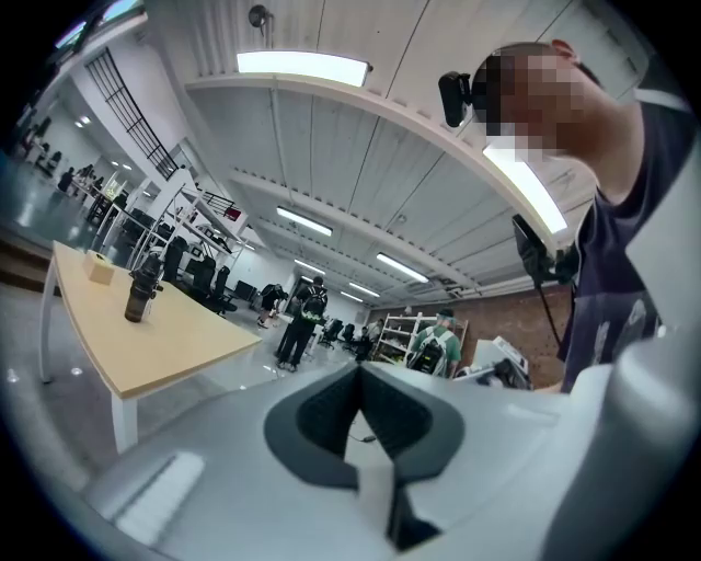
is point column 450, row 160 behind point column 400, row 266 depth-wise Nope
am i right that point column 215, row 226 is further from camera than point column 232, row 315 Nope
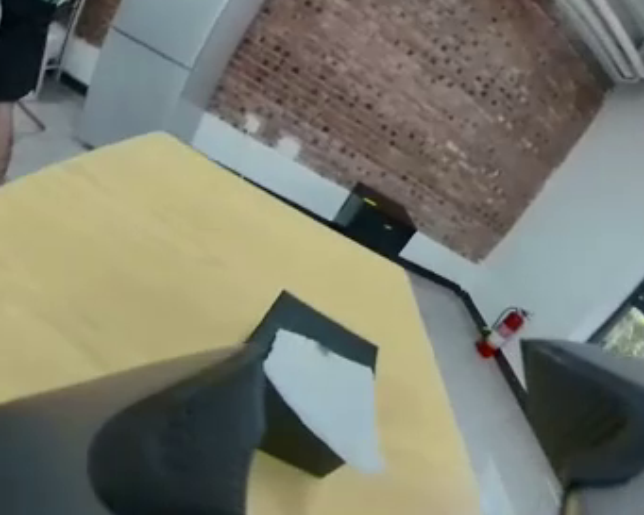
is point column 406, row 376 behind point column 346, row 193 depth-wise Nope
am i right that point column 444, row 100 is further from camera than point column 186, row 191 Yep
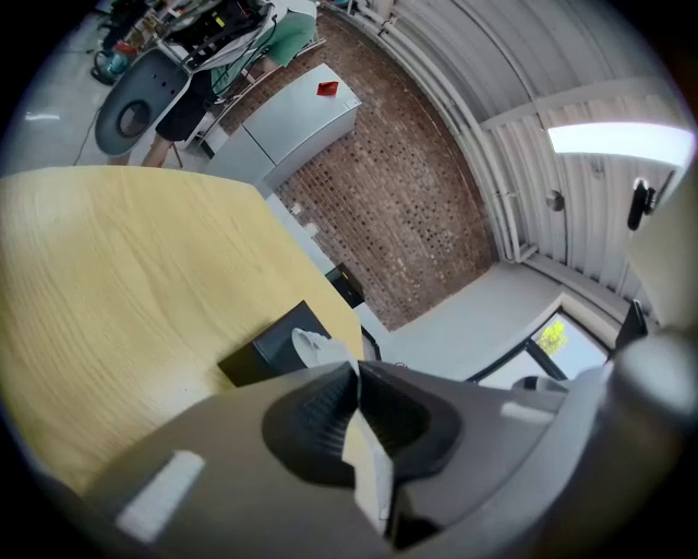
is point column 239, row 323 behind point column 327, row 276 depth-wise Nope
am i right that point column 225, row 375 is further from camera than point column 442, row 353 Nope
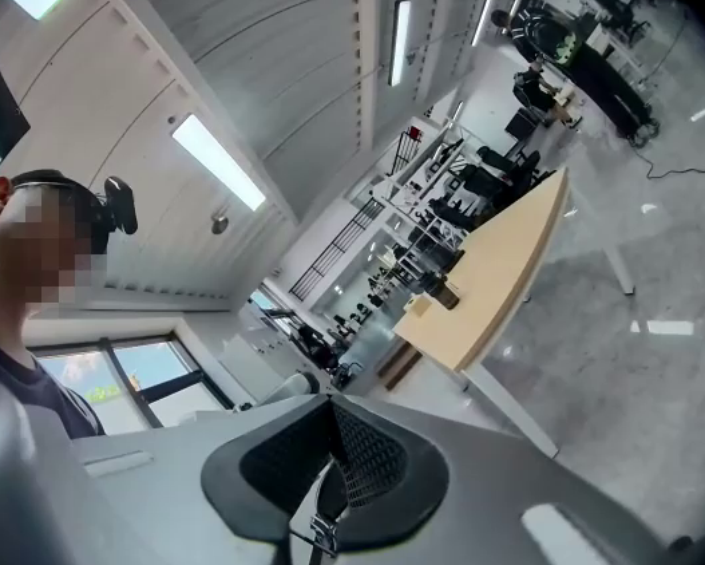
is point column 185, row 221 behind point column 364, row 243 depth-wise Nope
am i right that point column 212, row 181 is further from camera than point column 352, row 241 Nope
